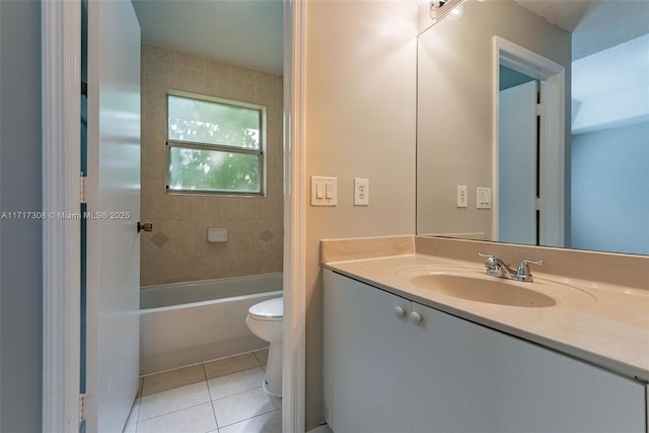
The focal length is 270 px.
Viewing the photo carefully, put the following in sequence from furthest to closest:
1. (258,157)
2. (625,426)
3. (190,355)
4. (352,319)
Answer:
(258,157) → (190,355) → (352,319) → (625,426)

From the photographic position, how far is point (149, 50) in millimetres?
2271

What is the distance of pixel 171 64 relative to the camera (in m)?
2.35

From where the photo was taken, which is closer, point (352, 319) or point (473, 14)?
point (352, 319)

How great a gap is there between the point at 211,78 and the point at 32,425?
2.56m

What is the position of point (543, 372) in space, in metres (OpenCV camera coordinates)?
(0.39, 0.28, 0.47)

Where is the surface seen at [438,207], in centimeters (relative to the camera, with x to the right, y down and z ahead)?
(59, -5, 140)

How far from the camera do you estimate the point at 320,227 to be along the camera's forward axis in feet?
3.68

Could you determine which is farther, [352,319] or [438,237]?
[438,237]

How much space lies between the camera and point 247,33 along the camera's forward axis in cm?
214

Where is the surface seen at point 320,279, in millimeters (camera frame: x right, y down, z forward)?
(-15, 266, 1141)

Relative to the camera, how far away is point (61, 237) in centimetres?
81

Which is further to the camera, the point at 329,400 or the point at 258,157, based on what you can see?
the point at 258,157

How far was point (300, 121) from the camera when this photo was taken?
1.05m

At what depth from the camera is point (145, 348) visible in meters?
1.65

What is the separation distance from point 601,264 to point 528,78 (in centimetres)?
80

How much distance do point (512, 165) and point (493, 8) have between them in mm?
731

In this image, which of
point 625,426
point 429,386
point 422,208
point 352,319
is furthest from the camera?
point 422,208

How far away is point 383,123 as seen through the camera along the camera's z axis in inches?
50.8

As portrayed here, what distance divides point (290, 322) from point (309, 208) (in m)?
0.47

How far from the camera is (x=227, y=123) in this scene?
2645 mm

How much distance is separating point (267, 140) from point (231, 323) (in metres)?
1.78

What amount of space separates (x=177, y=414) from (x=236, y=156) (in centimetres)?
208
